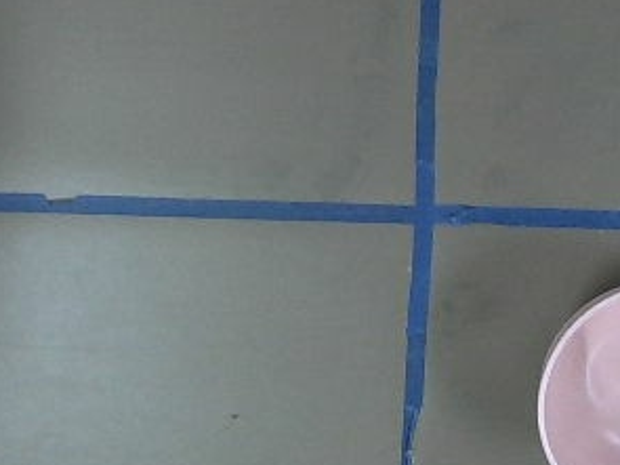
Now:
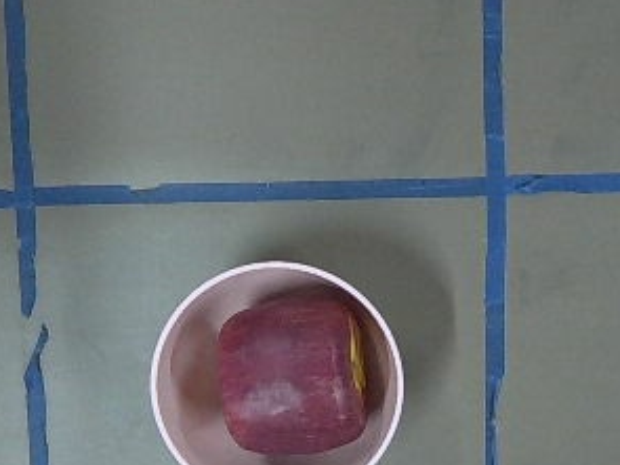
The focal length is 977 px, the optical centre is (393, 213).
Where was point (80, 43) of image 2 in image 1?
[1, 45]
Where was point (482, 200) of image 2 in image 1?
[409, 229]
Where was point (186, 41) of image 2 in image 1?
[111, 48]
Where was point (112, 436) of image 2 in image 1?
[19, 449]
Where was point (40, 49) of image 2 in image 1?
out of view
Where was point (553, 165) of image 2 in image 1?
[484, 196]
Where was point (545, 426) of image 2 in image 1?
[462, 460]
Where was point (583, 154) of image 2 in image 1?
[514, 187]
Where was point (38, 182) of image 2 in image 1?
out of view
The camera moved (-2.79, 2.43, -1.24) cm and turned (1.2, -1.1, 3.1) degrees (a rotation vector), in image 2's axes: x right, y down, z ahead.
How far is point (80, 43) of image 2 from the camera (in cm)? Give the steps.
Match in image 1: (1, 45)
Lens distortion: small
With the camera's turn undone = (1, 45) rotated by (-1.2, 1.1, -3.1) degrees = (16, 88)
Shift in x = 16 - 80 = -64 px
Pixels from centre = 16 - 393 = -377 px
Depth = (focal length * move right - pixels from centre * move ahead) / shift = (977 * (-2.79) - (-377) * (-1.24)) / (-64) = (-2725.83 - 467.48) / (-64) = -3193.31 / (-64) = 49.9 cm
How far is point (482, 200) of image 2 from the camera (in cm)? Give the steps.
Match in image 1: (409, 229)
Lens distortion: small
With the camera's turn undone = (409, 229) rotated by (-1.2, 1.1, -3.1) degrees = (429, 248)
Shift in x = 429 - 482 = -53 px
Pixels from centre = 429 - 393 = 36 px
Depth = (focal length * move right - pixels from centre * move ahead) / shift = (977 * (-2.79) - 36 * (-1.24)) / (-53) = (-2725.83 - (-44.64)) / (-53) = -2681.19 / (-53) = 50.6 cm
